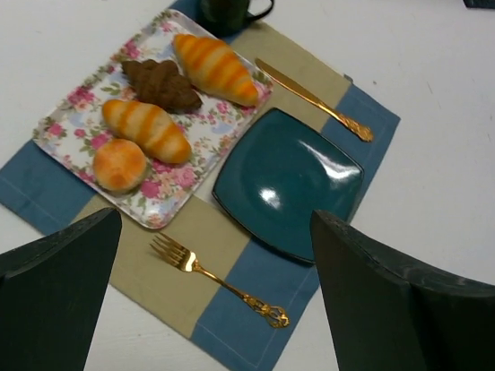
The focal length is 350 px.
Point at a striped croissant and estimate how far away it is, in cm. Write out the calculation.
Location: (215, 68)
Edges: (174, 54), (253, 80)
Size in the image = sqrt((253 - 174)^2 + (80 - 54)^2) = 83 px
True size: about 12.3 cm
Distance = focal length * true size / size in the image = 350 * 12.3 / 83 = 51.9 cm
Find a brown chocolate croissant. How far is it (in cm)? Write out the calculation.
Location: (160, 84)
Edges: (161, 62), (161, 107)
Size in the image = 107 - 62 = 45 px
True size: about 6.1 cm
Distance = focal length * true size / size in the image = 350 * 6.1 / 45 = 47.4 cm
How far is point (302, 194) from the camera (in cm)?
49.2
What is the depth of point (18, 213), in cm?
42.3
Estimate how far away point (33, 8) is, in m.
0.53
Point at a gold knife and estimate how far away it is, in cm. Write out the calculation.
Location: (314, 100)
Edges: (256, 60), (373, 139)
Size in the image = sqrt((373 - 256)^2 + (139 - 60)^2) = 141 px
True size: about 22.6 cm
Distance = focal length * true size / size in the image = 350 * 22.6 / 141 = 56.1 cm
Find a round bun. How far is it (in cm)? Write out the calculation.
Location: (120, 164)
Edges: (96, 182), (142, 151)
Size in the image = sqrt((142 - 96)^2 + (182 - 151)^2) = 55 px
True size: about 6.8 cm
Distance = focal length * true size / size in the image = 350 * 6.8 / 55 = 43.3 cm
